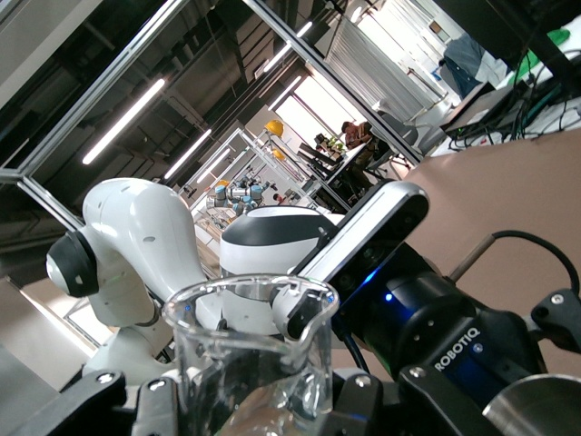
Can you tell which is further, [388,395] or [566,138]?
[566,138]

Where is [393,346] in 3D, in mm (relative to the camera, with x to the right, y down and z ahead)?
(70, 88, 243)

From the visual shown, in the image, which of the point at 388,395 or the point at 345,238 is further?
the point at 345,238

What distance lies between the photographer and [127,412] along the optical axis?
9.8 cm

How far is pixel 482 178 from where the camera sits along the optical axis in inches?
35.30

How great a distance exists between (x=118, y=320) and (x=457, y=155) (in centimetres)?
110.4

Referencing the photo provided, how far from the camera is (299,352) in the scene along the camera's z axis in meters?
0.098

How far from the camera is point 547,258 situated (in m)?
0.517

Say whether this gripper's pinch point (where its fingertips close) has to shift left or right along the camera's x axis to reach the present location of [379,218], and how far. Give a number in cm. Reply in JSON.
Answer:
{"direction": "right", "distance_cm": 7.1}

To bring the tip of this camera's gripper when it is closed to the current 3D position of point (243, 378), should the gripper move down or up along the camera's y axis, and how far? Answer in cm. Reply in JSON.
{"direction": "up", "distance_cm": 1.8}

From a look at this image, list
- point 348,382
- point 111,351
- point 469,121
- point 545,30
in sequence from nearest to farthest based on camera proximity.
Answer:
point 348,382 → point 111,351 → point 545,30 → point 469,121

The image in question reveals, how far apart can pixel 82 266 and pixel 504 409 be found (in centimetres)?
56.1

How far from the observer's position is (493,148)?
98.3cm

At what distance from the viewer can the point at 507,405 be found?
0.143 metres

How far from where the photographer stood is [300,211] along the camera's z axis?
1.111 ft

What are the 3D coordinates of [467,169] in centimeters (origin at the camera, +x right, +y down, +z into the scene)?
(50.9, -14.5, 101.4)

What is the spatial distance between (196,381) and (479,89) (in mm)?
1577

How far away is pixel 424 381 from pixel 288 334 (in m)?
0.052

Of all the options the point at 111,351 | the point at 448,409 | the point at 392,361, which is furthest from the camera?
the point at 111,351

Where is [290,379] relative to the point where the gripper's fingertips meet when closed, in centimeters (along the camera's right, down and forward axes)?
(1.0, -1.6, -6.9)

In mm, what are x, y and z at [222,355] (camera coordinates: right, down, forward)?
(-19, 36, 93)

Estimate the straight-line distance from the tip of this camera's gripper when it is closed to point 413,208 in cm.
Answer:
13.9

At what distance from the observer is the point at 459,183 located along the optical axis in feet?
3.243

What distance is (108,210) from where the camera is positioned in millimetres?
479

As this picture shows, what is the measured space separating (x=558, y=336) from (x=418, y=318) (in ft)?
0.253

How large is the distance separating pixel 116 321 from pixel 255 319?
62.7 cm

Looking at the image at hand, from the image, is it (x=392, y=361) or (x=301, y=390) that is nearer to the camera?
(x=301, y=390)
